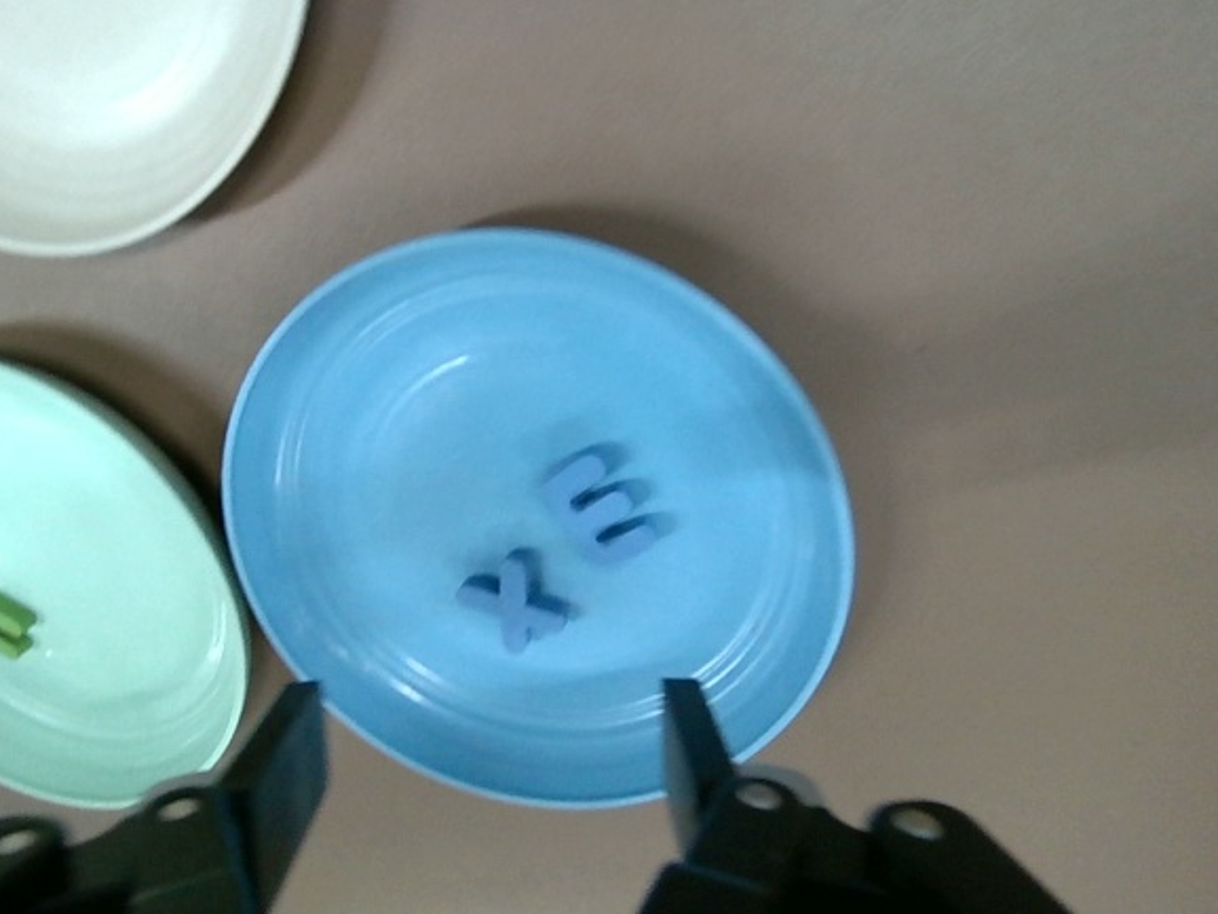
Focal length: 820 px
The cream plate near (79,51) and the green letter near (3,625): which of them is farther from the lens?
The green letter, I'd say.
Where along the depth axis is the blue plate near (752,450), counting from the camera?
Approximately 24.4 centimetres.
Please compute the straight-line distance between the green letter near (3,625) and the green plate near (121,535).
roughly 8.4 centimetres
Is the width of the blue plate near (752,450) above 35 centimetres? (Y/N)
N
